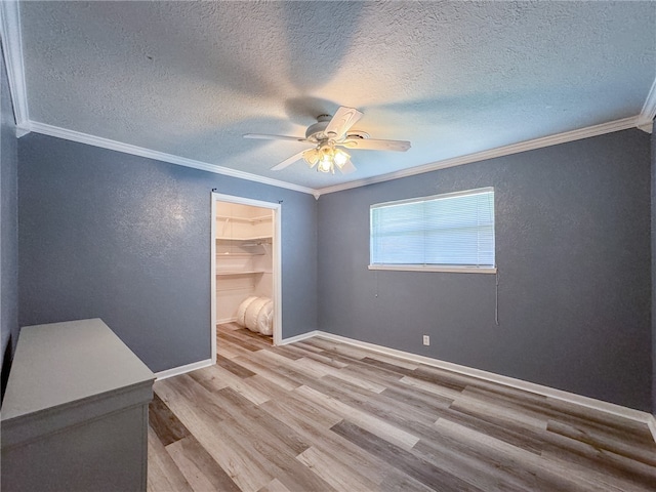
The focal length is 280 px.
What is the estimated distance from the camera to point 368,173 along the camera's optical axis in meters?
3.83

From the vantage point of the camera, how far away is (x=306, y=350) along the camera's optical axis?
400 centimetres

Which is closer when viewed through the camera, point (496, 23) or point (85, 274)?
point (496, 23)

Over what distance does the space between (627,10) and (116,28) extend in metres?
2.40

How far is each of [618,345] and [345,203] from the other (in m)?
3.36

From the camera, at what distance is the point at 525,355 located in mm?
2777

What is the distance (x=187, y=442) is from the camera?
200 centimetres

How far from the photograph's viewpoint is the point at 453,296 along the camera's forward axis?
3.26 meters

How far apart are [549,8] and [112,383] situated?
2533 millimetres

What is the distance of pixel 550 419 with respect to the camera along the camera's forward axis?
7.44 feet

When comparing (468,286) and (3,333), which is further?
(468,286)

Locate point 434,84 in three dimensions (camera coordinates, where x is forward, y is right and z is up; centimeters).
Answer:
(182, 70, 106)

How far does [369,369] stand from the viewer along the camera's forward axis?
3312 millimetres

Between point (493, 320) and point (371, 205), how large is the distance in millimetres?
2119

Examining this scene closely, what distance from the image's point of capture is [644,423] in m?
2.19

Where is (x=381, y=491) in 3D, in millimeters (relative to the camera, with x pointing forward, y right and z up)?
(1586, 309, -1408)

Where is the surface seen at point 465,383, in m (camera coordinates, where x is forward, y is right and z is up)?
(2.91, 1.45, -1.45)

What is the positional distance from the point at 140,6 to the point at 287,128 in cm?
128

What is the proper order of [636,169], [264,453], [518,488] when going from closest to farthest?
[518,488] → [264,453] → [636,169]

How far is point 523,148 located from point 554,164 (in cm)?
32

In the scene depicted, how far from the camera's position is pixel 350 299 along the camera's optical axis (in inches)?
169

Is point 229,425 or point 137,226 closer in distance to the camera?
point 229,425

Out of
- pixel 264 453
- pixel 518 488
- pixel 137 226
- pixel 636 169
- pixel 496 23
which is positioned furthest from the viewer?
pixel 137 226
